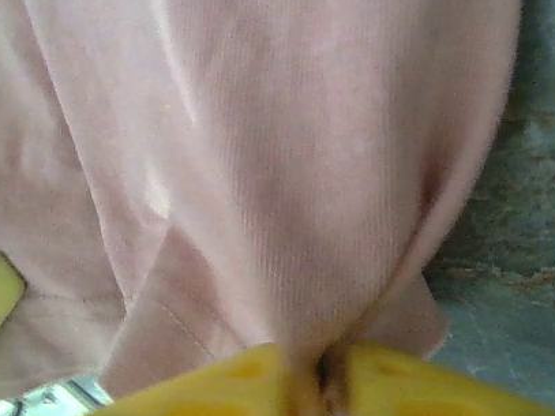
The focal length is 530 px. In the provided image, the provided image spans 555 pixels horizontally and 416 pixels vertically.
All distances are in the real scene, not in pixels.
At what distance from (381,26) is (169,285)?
0.080 meters

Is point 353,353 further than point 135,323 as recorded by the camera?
No

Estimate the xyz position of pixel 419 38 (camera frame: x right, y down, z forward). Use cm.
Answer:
(2.0, -2.3, 7.1)

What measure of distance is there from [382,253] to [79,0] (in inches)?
3.83

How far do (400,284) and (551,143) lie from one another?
0.105 ft

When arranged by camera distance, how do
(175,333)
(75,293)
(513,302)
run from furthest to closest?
(75,293)
(175,333)
(513,302)

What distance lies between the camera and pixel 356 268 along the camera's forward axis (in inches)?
3.32

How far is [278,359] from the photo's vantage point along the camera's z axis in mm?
85

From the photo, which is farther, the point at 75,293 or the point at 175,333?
the point at 75,293

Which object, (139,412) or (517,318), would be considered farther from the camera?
(517,318)

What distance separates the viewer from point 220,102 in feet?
0.287

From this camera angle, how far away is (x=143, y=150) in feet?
0.432

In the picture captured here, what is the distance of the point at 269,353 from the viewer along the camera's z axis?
0.086 metres

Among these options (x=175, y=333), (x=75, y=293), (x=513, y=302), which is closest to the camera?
(x=513, y=302)

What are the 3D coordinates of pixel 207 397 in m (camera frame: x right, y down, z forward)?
(-0.009, 0.025, 0.075)

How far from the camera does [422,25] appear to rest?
70 mm

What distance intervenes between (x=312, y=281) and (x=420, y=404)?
0.024 metres

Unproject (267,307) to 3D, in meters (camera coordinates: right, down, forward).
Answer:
(-0.001, 0.016, 0.088)

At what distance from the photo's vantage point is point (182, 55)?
8.9cm

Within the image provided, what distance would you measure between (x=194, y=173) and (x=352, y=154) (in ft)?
0.146

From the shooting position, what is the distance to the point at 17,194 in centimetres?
17.0

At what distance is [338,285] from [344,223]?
1.0cm

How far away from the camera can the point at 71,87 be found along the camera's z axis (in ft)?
0.472
